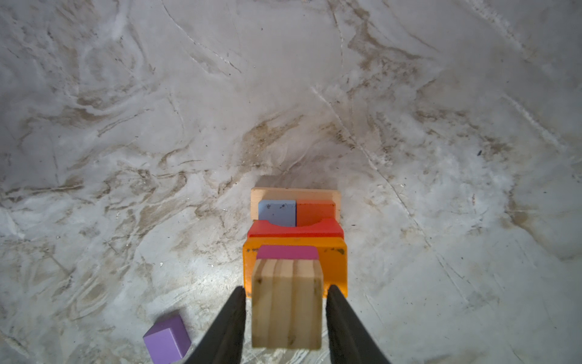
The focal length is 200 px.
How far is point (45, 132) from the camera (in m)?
0.19
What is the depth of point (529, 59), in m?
0.17
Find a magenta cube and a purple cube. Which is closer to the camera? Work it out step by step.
Magenta cube: at (287, 252), depth ≈ 10.2 cm
Purple cube: at (167, 343), depth ≈ 18.2 cm
Comparison: 10.2 < 18.2
Closer: magenta cube
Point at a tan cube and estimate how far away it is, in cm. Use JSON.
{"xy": [287, 302], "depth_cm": 8.0}
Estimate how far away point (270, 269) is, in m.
0.09
